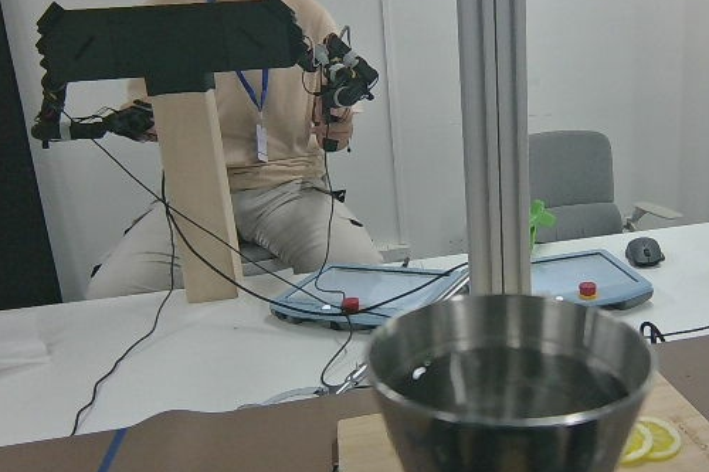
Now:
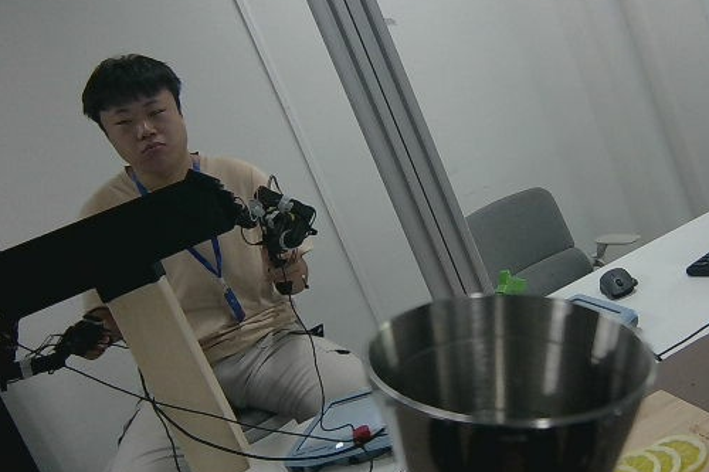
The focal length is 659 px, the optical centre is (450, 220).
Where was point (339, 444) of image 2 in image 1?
[326, 306]
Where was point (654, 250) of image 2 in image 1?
[692, 233]
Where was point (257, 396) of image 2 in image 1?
[264, 234]
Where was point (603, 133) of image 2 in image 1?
[683, 101]
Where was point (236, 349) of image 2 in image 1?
[256, 184]
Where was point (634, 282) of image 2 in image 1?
[661, 257]
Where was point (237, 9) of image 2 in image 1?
out of view
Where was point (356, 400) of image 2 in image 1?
[356, 272]
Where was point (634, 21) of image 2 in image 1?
out of view
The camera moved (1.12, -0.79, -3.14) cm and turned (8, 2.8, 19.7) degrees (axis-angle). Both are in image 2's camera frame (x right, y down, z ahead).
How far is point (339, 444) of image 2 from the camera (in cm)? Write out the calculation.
In image 1: (326, 306)
Lens distortion: small
Without the rotation = (326, 306) rotated by (-8, -2.8, -19.7) degrees = (342, 446)
Disparity in x = 342 - 339 = 3 px, too small to triangulate
Depth by eye: about 111.1 cm
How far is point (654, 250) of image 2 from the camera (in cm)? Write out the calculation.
In image 1: (692, 233)
Lens distortion: small
Without the rotation = (692, 233) rotated by (-8, -2.8, -19.7) degrees = (663, 247)
Disparity in x = 663 - 654 = 9 px, too small to triangulate
Depth by eye: about 152.9 cm
